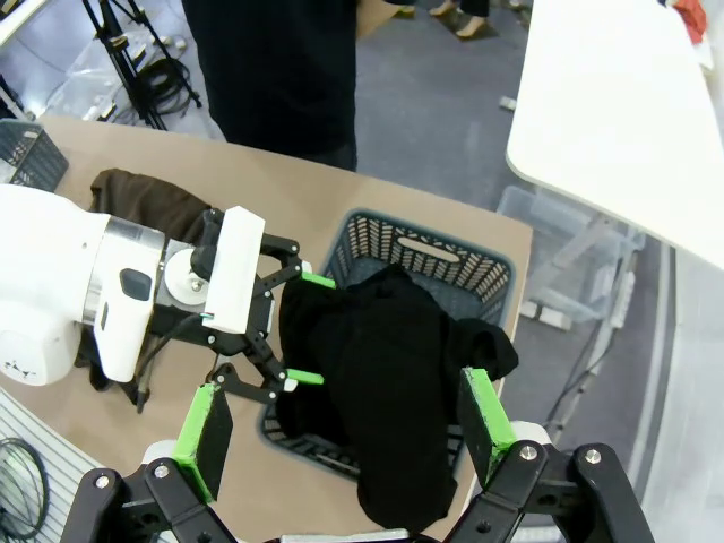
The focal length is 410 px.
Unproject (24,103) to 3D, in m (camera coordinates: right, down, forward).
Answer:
(-2.278, -1.197, 1.912)

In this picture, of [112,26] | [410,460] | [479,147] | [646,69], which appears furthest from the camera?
[479,147]

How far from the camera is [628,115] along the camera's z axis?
740 millimetres

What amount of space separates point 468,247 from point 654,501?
1406 mm

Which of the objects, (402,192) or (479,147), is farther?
(479,147)

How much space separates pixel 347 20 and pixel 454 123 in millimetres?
1364

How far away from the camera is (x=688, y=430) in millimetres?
1079

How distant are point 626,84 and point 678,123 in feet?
0.54

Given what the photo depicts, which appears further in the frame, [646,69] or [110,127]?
[646,69]

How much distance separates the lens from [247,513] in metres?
0.50

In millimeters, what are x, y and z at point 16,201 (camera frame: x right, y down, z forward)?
(-243, -55, 213)

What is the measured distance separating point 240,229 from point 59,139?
86.3cm

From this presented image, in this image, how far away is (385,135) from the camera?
1.79m

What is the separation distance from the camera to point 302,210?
652 mm

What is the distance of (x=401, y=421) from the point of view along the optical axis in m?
0.37

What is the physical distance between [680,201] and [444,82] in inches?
60.57

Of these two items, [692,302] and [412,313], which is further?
[692,302]

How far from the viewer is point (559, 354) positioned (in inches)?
57.72

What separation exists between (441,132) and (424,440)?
167.9 centimetres

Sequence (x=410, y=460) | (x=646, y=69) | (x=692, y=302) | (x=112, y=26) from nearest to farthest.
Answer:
1. (x=410, y=460)
2. (x=646, y=69)
3. (x=112, y=26)
4. (x=692, y=302)

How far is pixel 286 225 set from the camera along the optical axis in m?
0.64

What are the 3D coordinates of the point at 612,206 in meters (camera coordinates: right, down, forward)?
(0.464, -0.137, 0.656)

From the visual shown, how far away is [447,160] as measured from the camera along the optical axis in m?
1.74
